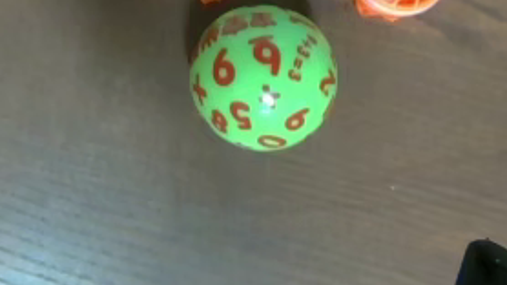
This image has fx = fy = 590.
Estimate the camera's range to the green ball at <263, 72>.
The depth is 24.3 cm.
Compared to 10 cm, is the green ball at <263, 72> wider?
No.
